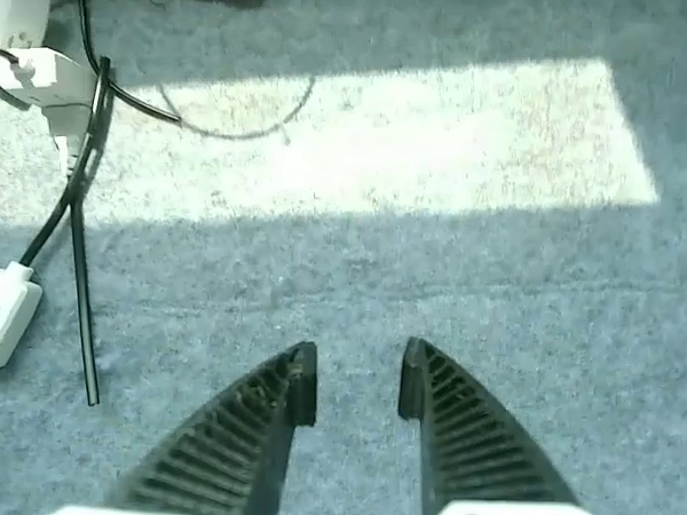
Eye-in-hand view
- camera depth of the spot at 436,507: 7.9cm
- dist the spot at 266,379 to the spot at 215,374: 18.1cm
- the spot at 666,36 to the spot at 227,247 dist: 29.1cm
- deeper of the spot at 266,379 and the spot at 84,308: The spot at 84,308
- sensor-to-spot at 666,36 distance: 31.0cm
